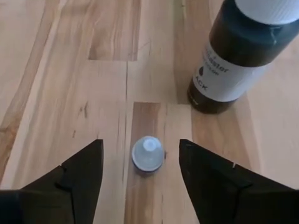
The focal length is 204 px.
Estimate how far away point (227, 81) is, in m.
0.113
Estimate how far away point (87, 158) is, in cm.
8.1
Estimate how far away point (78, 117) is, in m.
0.157
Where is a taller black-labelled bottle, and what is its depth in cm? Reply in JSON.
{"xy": [245, 50], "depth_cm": 9.1}
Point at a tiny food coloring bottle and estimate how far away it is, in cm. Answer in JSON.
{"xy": [231, 59], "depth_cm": 10.0}
